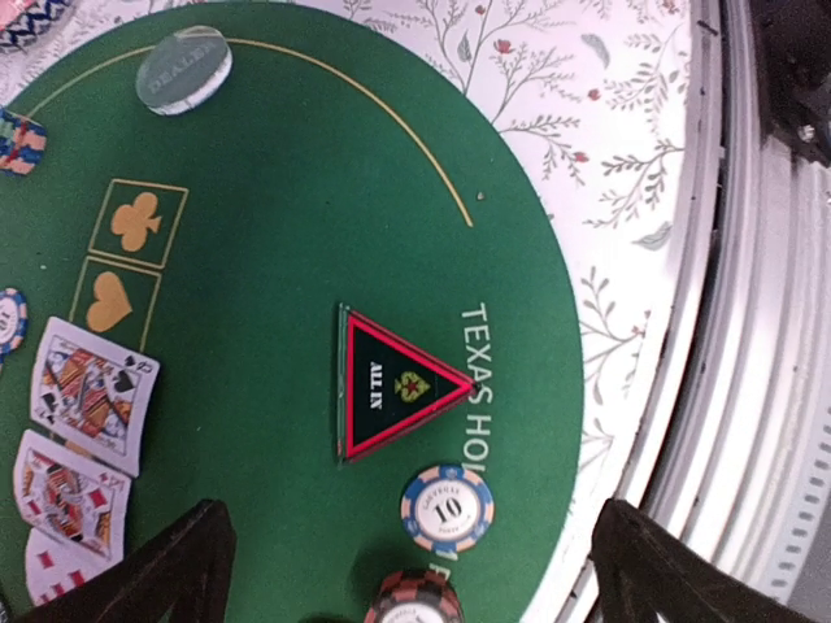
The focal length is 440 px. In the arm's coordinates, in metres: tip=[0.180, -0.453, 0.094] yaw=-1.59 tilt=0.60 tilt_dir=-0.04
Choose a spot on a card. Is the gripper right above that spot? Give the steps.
Card: at (91, 383)
Going straight down, the gripper lands at: (411, 459)
Offset right in the picture ~ -0.163 m
Offset up in the picture ~ 0.027 m
Picture right, in the arm's axes = (cos(yaw), sin(yaw)) = (cos(-1.59), sin(-1.59)) = (-0.019, -1.000)
Picture up, in the arm's axes = (-sin(yaw), cos(yaw)) = (1.000, -0.019)
Move = offset right * picture right + offset up * picture up = -0.163 * (-0.019, -1.000) + 0.027 * (1.000, -0.019) = (0.030, 0.162) m
New position = tip + move = (0.180, -0.453) + (0.030, 0.162) = (0.210, -0.291) m
Length of the move = sqrt(0.030**2 + 0.162**2) = 0.165 m
Lined up (within 0.02 m)? 0.165 >= 0.02, so no
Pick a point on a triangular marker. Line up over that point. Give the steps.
Triangular marker: at (396, 388)
Going straight down, the gripper lands at: (411, 459)
Offset right in the picture ~ -0.006 m
Offset up in the picture ~ 0.031 m
Picture right, in the arm's axes = (cos(yaw), sin(yaw)) = (cos(-1.59), sin(-1.59)) = (-0.019, -1.000)
Picture up, in the arm's axes = (-sin(yaw), cos(yaw)) = (1.000, -0.019)
Move = offset right * picture right + offset up * picture up = -0.006 * (-0.019, -1.000) + 0.031 * (1.000, -0.019) = (0.031, 0.005) m
New position = tip + move = (0.180, -0.453) + (0.031, 0.005) = (0.211, -0.448) m
Length of the move = sqrt(0.031**2 + 0.005**2) = 0.031 m
Lined up to begin with (within 0.02 m)? 0.031 >= 0.02, so no
